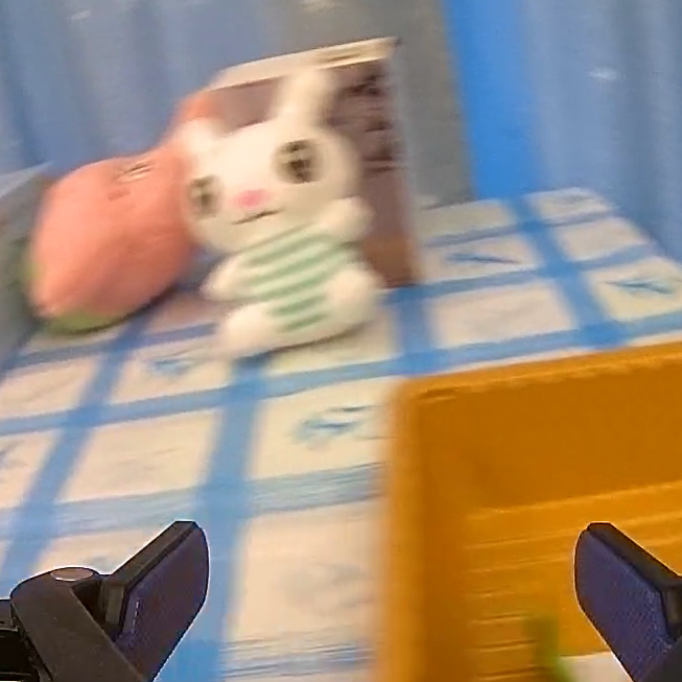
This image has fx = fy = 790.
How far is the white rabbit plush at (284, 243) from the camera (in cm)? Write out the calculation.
Real size: about 15.8 cm
Edge pixels: (257, 123), (307, 342)
Apparent size = sqrt((307 - 257)^2 + (342 - 123)^2) = 225 px
Distance = focal length * real size / apparent size = 790 * 15.8 / 225 = 55.5 cm
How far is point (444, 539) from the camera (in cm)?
32.7
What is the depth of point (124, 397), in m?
0.538
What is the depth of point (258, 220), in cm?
52.5
